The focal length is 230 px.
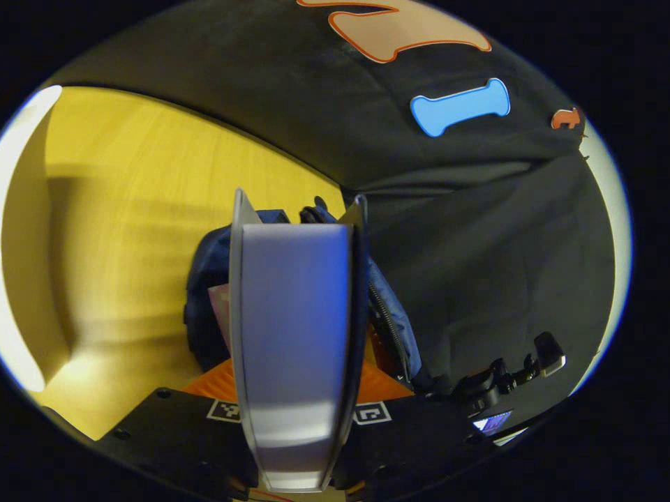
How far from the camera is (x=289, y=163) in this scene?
519 millimetres

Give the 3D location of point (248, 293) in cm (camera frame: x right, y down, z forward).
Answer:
(-2.4, 1.4, 5.9)

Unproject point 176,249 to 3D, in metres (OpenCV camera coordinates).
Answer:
(-0.204, -0.003, 0.238)

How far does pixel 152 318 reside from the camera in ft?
0.602

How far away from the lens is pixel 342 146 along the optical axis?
0.472m

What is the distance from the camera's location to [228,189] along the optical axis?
34.2 cm

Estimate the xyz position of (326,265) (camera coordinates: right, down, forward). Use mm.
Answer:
(-2, 5, 65)

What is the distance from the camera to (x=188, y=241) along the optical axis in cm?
25.6

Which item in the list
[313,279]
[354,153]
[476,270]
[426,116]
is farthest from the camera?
[476,270]

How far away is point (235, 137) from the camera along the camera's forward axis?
1.257 feet

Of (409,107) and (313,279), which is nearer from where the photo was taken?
(313,279)

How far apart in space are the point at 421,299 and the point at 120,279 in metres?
0.861

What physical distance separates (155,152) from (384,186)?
2.127 ft

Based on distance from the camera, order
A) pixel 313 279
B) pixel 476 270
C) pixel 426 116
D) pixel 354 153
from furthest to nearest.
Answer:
pixel 476 270 > pixel 354 153 > pixel 426 116 > pixel 313 279

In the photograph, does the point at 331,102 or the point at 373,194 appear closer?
the point at 331,102

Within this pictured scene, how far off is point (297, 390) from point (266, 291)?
0.039 meters

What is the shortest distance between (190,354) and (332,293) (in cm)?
26.5

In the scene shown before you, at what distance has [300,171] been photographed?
1.802ft

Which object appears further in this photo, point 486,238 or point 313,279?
point 486,238

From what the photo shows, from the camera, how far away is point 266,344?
5.8cm

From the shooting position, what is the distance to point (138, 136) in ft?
0.660

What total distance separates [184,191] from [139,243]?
118 mm

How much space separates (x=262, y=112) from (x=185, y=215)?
26.0 cm
